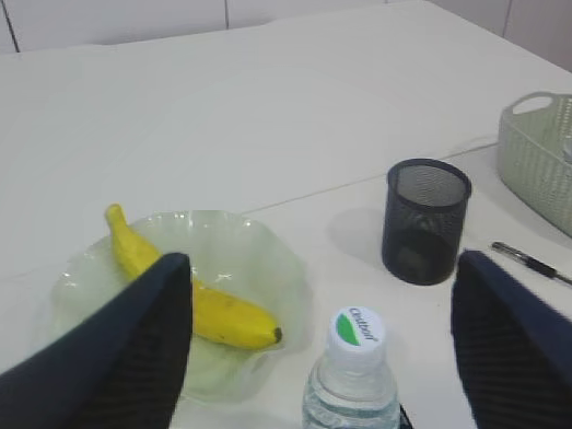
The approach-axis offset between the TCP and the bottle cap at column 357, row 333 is 5.3 in.
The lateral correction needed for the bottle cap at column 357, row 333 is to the right.
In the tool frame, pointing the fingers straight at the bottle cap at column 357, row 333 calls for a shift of 0.8 in right and 4.9 in down.
